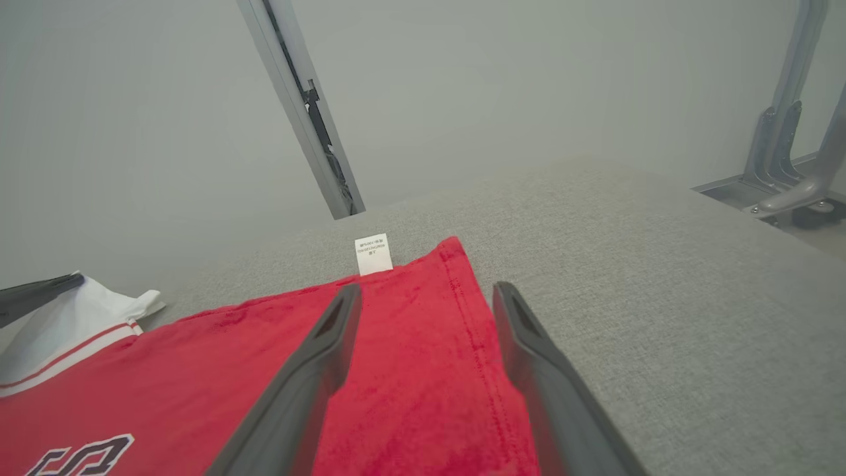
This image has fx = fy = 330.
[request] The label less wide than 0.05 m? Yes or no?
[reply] yes
